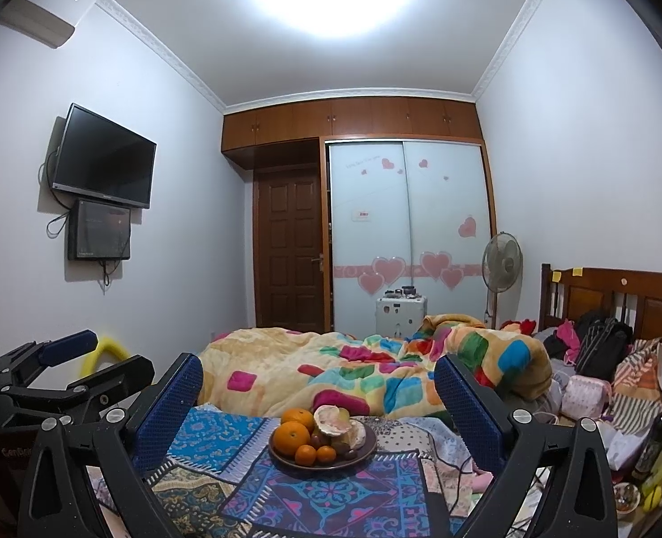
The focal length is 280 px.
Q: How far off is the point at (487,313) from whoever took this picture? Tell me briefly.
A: That's 2.02 m.
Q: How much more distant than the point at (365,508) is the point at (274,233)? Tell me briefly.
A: Around 2.79 m, I think.
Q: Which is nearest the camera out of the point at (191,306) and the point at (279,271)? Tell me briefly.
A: The nearer one is the point at (191,306).
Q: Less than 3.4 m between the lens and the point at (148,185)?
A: yes
